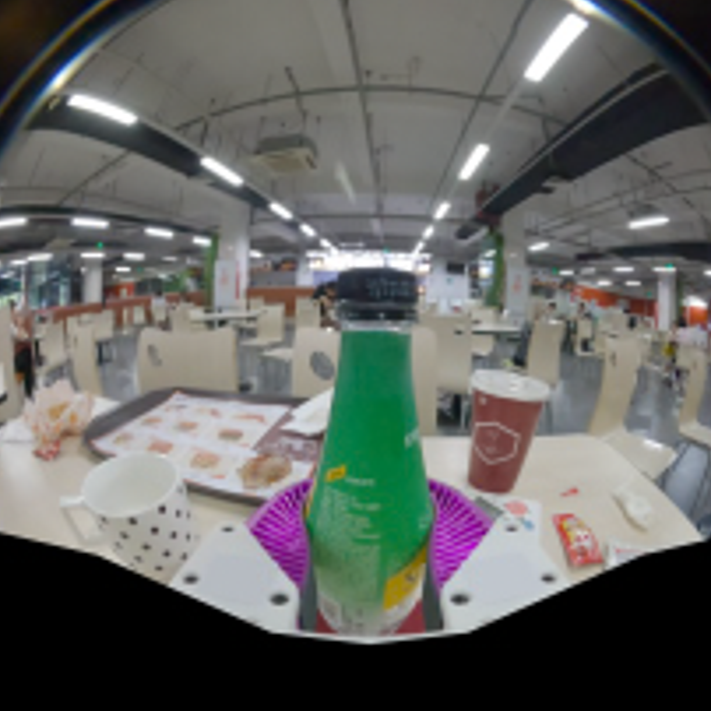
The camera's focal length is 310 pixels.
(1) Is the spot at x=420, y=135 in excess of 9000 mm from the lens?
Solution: Nope
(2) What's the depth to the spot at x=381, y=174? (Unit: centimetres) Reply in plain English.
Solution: The estimated depth of the spot at x=381, y=174 from the camera is 510.5 cm.
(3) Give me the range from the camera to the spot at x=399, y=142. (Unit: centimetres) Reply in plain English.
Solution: In camera coordinates, the spot at x=399, y=142 has a depth of 394.7 cm.
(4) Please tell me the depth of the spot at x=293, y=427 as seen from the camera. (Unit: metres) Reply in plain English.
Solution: Looking through the camera, the spot at x=293, y=427 is about 0.435 m away.
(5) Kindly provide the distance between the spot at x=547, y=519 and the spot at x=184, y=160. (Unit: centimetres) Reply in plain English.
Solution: In the real scene, the spot at x=547, y=519 and the spot at x=184, y=160 are separated by 483.0 cm, point to point.
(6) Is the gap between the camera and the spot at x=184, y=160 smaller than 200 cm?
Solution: Nope
